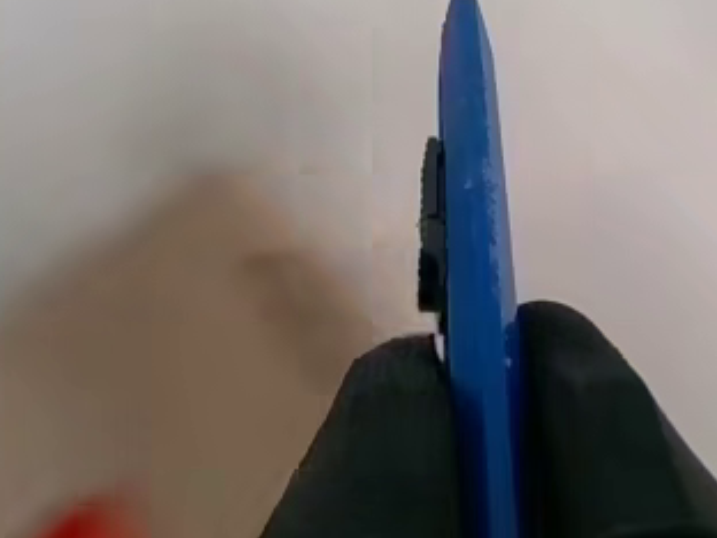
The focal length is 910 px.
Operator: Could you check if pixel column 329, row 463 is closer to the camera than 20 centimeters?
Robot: yes
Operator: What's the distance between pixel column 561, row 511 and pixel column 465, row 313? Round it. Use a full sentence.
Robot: A string stretched from pixel column 561, row 511 to pixel column 465, row 313 would measure 2 centimeters.
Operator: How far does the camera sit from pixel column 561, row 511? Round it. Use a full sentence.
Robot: Relative to the camera, pixel column 561, row 511 sits at a depth of 6 centimeters.
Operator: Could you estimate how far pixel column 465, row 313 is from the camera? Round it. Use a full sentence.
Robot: The image puts pixel column 465, row 313 at a depth of 8 centimeters.
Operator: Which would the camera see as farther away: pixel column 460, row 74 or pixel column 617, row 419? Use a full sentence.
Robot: In terms of distance to the camera, between pixel column 460, row 74 and pixel column 617, row 419 the larger belongs to pixel column 460, row 74.
